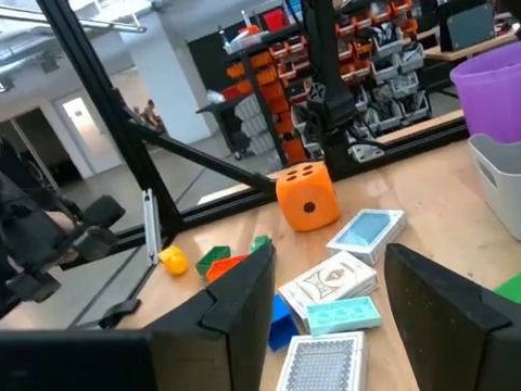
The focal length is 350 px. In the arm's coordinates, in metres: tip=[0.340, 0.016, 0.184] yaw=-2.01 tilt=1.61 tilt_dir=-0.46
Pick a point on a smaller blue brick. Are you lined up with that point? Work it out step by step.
Smaller blue brick: at (350, 314)
Where the gripper would land if it went straight down: below the image
Offset right in the image ≈ -0.015 m
Offset up in the image ≈ 0.174 m
Image right, in the arm's axes = (cos(yaw), sin(yaw)) = (cos(-2.01), sin(-2.01)) = (-0.425, -0.905)
Image up, in the arm's axes = (-sin(yaw), cos(yaw)) = (0.905, -0.425)
Move = offset right × image right + offset up × image up = -0.015 × (-0.425, -0.905) + 0.174 × (0.905, -0.425) = (0.164, -0.060) m
New position = tip + move = (0.340, 0.016) + (0.164, -0.060) = (0.504, -0.044) m
Length of the move = √(0.164² + (-0.060)²) = 0.175 m
Lined up (within 0.02 m)? 0.175 ≥ 0.02, so no
